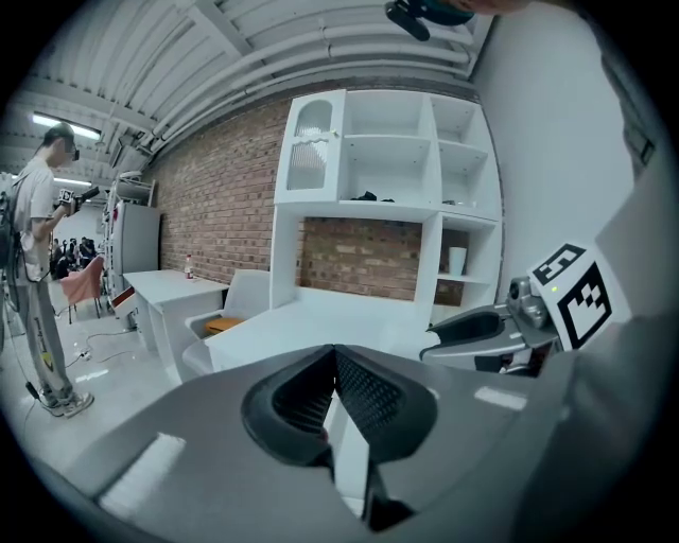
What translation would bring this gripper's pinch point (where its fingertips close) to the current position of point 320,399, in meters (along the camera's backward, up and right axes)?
(0.025, -0.031, -0.018)

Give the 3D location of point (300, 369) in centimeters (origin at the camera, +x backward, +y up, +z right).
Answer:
(-7.3, -5.2, -1.8)

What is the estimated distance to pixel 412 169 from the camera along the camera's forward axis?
75.6 centimetres

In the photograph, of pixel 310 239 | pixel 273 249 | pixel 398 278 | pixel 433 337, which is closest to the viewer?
pixel 433 337

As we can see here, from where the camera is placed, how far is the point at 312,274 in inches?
39.72

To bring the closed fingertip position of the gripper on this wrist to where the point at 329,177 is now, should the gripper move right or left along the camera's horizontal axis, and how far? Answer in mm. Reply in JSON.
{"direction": "left", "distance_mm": 37}

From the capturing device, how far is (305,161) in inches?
25.21

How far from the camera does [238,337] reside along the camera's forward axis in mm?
460

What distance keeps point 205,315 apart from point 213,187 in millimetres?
1135

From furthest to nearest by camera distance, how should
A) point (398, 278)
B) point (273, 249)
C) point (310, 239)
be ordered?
point (310, 239), point (398, 278), point (273, 249)

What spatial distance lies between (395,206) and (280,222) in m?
0.526

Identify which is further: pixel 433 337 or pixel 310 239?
pixel 310 239

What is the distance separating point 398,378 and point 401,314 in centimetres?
84.4

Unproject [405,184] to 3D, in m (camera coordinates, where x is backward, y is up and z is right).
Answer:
(-0.774, 0.456, 0.378)

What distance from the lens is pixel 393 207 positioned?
1.956 ft

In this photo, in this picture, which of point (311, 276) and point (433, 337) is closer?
point (433, 337)

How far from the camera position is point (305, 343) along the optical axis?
19.54 inches

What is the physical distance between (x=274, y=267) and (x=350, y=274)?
44.2 cm

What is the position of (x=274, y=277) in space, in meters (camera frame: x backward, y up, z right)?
(-0.739, -0.047, -0.298)

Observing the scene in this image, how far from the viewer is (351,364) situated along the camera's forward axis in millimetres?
84

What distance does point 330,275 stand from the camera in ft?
3.224

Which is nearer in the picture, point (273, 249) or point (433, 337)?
point (433, 337)

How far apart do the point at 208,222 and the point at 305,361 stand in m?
1.670

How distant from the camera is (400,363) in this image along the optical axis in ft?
0.246

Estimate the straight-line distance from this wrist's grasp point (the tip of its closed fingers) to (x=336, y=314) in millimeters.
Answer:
695

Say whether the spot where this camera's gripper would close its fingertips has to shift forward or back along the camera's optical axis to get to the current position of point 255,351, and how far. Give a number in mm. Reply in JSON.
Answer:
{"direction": "forward", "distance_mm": 296}

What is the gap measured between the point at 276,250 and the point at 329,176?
412 mm
